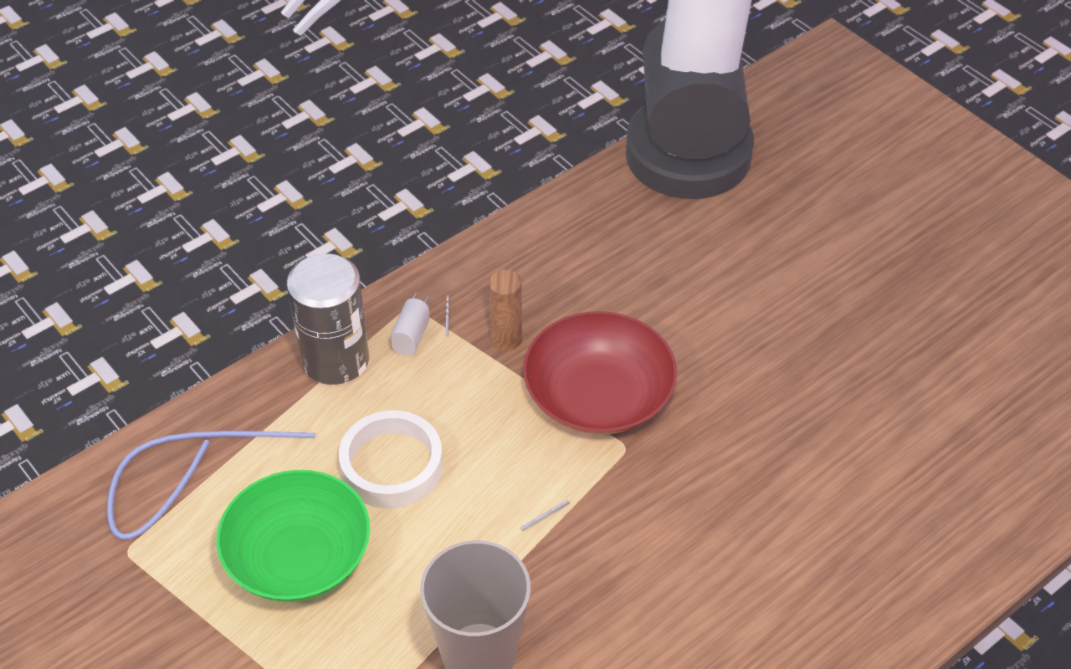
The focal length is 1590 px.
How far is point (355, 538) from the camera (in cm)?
139.9
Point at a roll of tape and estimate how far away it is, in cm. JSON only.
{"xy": [388, 426], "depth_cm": 148.5}
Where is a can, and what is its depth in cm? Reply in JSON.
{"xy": [329, 319], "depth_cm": 145.1}
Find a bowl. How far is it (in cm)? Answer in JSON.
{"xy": [600, 372], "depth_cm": 153.5}
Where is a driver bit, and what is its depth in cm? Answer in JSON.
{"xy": [545, 515], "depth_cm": 142.9}
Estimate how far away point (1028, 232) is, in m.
1.662
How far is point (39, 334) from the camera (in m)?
2.602
